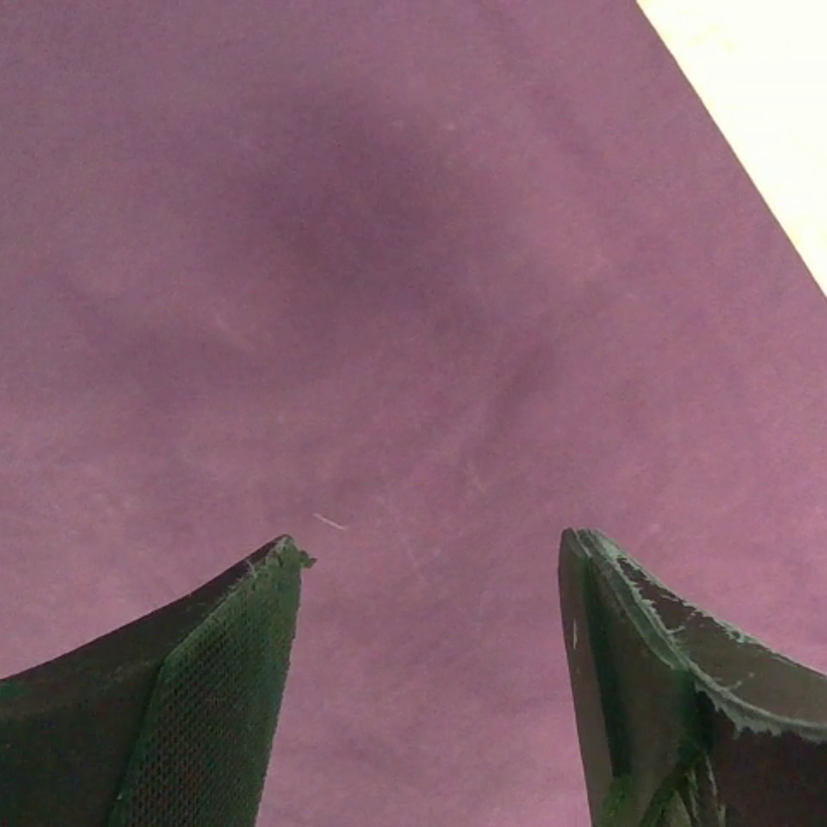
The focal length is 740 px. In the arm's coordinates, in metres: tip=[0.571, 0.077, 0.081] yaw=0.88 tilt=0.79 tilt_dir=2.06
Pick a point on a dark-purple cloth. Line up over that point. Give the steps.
Dark-purple cloth: pixel (223, 274)
Where the gripper would land: (369, 481)
Gap right in the picture ~ -0.037 m
Gap up in the picture ~ 0.055 m
Picture right, in the arm's axes = (cos(yaw), sin(yaw)) = (cos(0.88), sin(0.88)) = (0.637, 0.771)
Picture up, in the arm's axes = (-sin(yaw), cos(yaw)) = (-0.771, 0.637)
Move = gap right * picture right + gap up * picture up = -0.037 * (0.637, 0.771) + 0.055 * (-0.771, 0.637) = (-0.066, 0.007) m
Target = tip + move = (0.571, 0.077) + (-0.066, 0.007) = (0.505, 0.084) m
Distance to move = sqrt((-0.066)**2 + 0.007**2) = 0.066 m
Lined up to begin with (within 0.02 m)? 0.066 >= 0.02, so no
